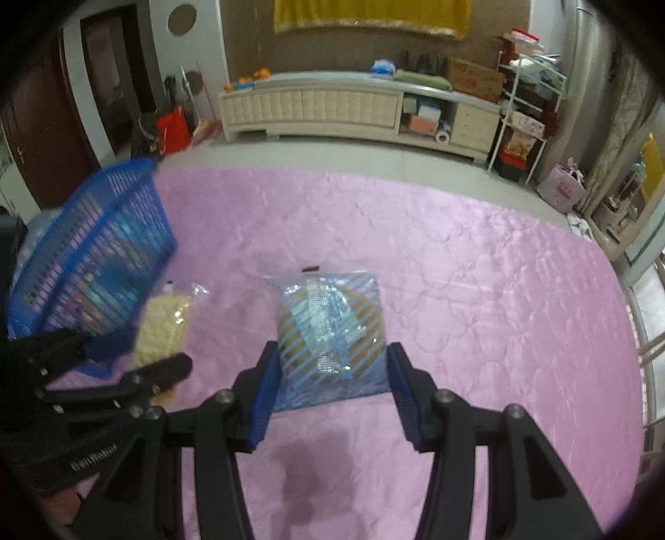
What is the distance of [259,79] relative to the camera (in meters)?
1.12

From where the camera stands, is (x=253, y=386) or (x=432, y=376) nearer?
(x=253, y=386)

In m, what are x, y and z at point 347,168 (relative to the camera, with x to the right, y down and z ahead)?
(0.067, -0.561, 1.170)

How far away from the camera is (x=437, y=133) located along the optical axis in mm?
1183

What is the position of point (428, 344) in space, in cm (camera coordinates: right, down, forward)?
(9.1, 6.0, 22.7)

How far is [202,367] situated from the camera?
210mm

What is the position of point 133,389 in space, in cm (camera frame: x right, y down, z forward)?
(-12.3, 6.5, 11.0)

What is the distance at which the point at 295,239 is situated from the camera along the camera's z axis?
30.4 centimetres

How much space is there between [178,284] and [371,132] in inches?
54.69

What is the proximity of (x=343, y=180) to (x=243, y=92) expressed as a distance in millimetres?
1350

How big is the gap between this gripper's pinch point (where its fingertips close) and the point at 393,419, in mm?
110

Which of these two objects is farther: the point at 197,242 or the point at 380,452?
the point at 197,242

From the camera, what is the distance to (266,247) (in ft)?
0.98

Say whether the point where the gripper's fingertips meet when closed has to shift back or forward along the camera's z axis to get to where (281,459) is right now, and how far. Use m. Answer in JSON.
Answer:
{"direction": "forward", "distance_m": 0.039}

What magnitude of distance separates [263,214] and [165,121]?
5.773ft

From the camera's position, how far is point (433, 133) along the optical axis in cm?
118.9

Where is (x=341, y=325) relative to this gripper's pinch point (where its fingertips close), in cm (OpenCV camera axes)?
(0.3, -1.4, 0.1)

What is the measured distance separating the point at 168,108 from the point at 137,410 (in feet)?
6.91

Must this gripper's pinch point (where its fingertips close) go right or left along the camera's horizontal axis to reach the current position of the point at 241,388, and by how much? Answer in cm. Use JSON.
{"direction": "left", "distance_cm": 3.5}

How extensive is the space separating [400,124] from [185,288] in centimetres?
140.9

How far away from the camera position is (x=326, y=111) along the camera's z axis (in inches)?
47.63

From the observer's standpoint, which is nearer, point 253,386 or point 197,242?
point 253,386

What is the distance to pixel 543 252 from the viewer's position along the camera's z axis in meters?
0.30

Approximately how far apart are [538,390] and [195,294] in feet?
1.29

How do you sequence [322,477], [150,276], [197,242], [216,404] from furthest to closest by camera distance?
[197,242]
[150,276]
[322,477]
[216,404]

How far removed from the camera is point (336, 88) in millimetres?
1082

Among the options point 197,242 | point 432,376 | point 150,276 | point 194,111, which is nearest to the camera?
point 432,376
